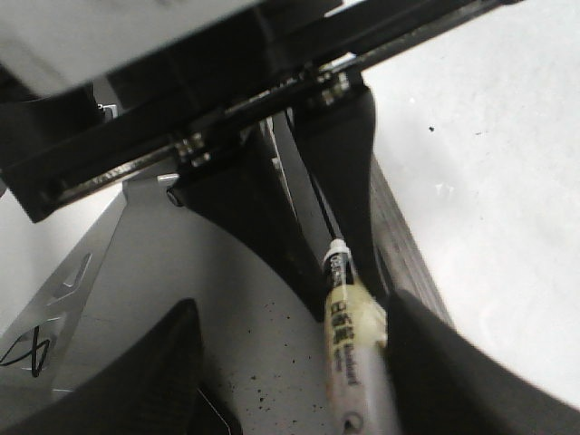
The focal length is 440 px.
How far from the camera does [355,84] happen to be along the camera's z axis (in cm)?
12.8

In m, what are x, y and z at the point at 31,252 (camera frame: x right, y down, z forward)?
(-0.227, 0.038, 0.386)

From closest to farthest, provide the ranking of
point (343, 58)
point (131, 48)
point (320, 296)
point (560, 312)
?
point (131, 48)
point (343, 58)
point (320, 296)
point (560, 312)

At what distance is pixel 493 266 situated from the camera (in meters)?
0.228

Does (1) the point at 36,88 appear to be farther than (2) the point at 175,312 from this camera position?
No

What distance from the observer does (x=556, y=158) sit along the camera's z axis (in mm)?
226

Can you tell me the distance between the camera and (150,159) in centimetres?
12.6

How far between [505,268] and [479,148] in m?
0.071

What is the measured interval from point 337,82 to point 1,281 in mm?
369

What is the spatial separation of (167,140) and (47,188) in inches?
1.61

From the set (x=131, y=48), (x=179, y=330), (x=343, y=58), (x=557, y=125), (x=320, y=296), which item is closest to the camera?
(x=131, y=48)

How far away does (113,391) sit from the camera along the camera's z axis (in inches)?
2.85

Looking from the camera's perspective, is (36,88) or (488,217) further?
(488,217)

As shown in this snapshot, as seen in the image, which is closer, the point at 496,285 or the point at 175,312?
the point at 175,312

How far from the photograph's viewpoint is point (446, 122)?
271 millimetres

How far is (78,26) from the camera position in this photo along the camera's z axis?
61 millimetres

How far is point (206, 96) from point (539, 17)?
0.232 metres

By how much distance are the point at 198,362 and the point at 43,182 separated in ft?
0.228

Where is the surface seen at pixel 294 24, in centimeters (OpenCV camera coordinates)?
(0.0, -4.5, 10.8)

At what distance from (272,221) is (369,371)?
0.171 feet

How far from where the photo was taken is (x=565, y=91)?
0.235 m

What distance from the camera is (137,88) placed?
0.112m

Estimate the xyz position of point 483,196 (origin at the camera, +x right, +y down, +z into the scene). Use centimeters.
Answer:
(10.3, -0.6, 24.3)
